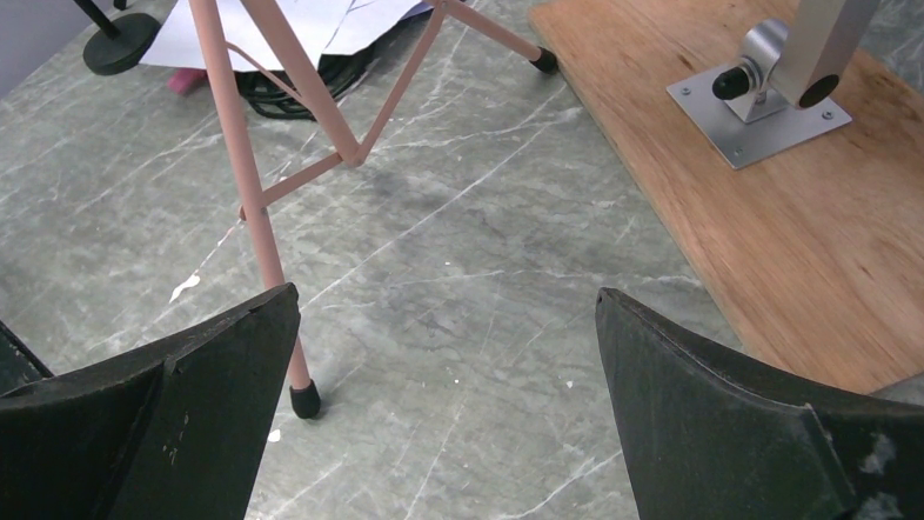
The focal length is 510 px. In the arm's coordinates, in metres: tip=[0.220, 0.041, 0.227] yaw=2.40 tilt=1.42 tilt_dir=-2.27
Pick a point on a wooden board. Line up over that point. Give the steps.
Wooden board: pixel (811, 232)
Going straight down, the gripper lands at: (529, 434)
Error right in the picture: about 0.205 m
Error up in the picture: about 0.124 m
Picture right, in the arm's axes = (cos(yaw), sin(yaw)) = (cos(2.40), sin(2.40)) = (-0.737, 0.675)
Picture up, in the arm's axes = (-sin(yaw), cos(yaw)) = (-0.675, -0.737)
Move = error right * picture right + error up * picture up = 0.205 * (-0.737, 0.675) + 0.124 * (-0.675, -0.737) = (-0.235, 0.047) m
Goal = tip + move = (0.220, 0.041) + (-0.235, 0.047) = (-0.015, 0.088) m
Distance to move = sqrt((-0.235)^2 + 0.047^2) = 0.240 m
Lined up before moving (within 0.02 m)? 0.240 >= 0.02, so no
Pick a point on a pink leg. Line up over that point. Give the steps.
Pink leg: pixel (234, 131)
Going straight down, the gripper lands at: (529, 434)
Error right in the picture: about -0.141 m
Error up in the picture: about 0.139 m
Picture right, in the arm's axes = (cos(yaw), sin(yaw)) = (cos(2.40), sin(2.40)) = (-0.737, 0.675)
Picture up, in the arm's axes = (-sin(yaw), cos(yaw)) = (-0.675, -0.737)
Move = error right * picture right + error up * picture up = -0.141 * (-0.737, 0.675) + 0.139 * (-0.675, -0.737) = (0.010, -0.198) m
Goal = tip + move = (0.220, 0.041) + (0.010, -0.198) = (0.230, -0.157) m
Distance to move = sqrt(0.010^2 + (-0.198)^2) = 0.198 m
Lined up before moving (within 0.02 m)? 0.198 >= 0.02, so no
